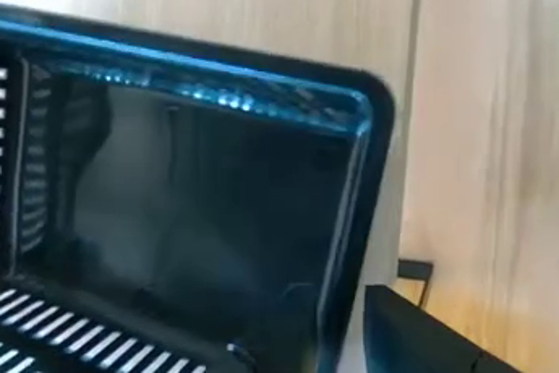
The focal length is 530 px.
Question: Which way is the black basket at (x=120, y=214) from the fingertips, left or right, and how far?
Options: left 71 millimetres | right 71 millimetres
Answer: left 71 millimetres

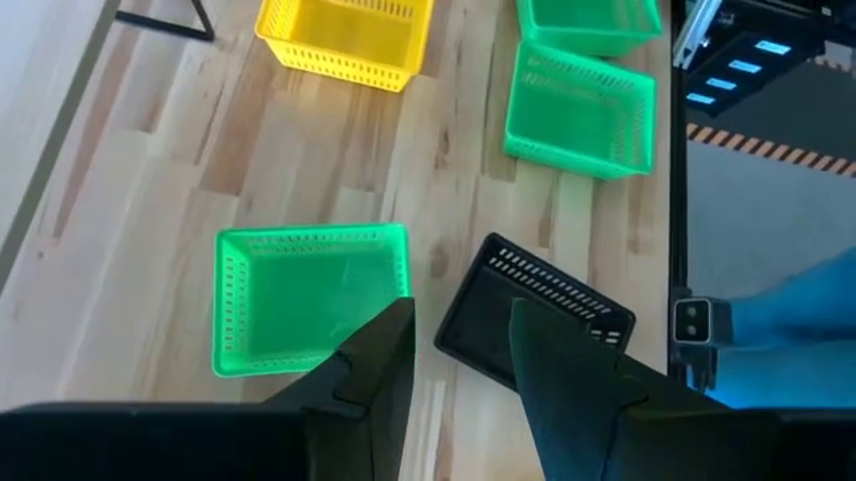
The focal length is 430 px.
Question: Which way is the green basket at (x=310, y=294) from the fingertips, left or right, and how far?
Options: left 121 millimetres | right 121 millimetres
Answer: left 121 millimetres

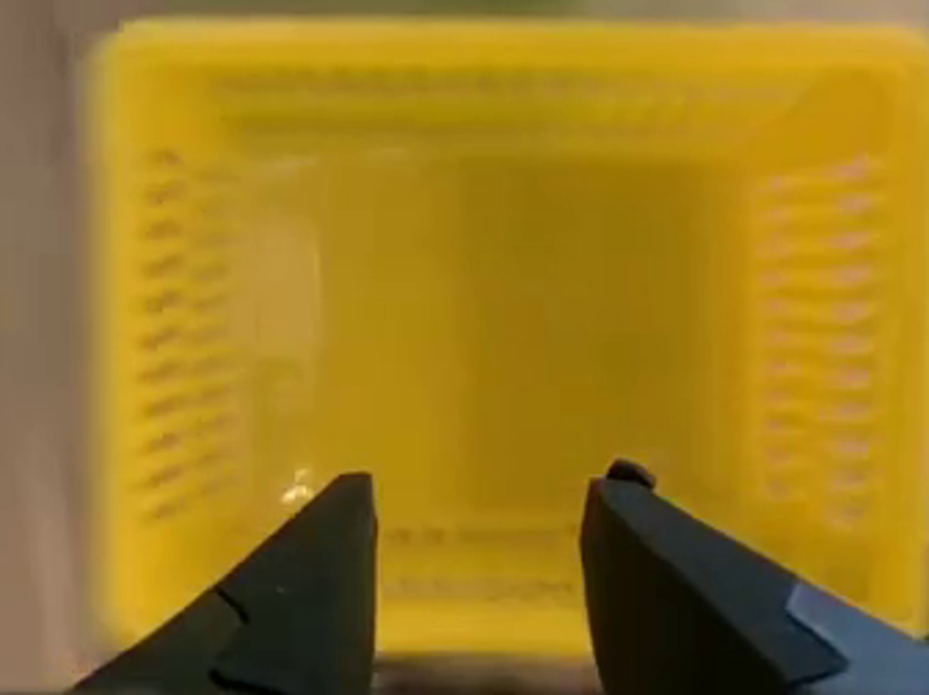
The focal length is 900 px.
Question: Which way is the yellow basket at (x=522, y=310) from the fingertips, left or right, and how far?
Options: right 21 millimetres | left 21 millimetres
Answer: right 21 millimetres

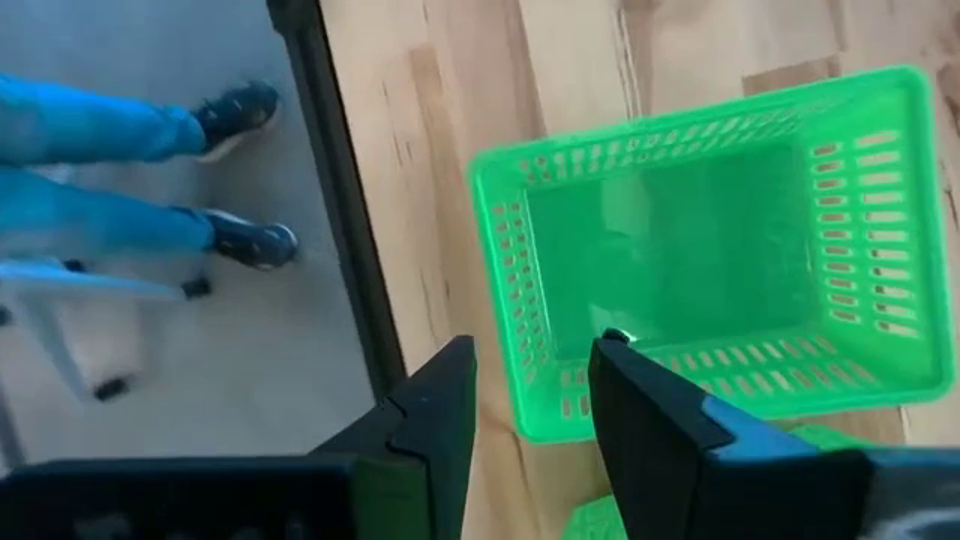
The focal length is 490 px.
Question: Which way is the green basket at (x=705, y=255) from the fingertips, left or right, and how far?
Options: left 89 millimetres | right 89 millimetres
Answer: right 89 millimetres

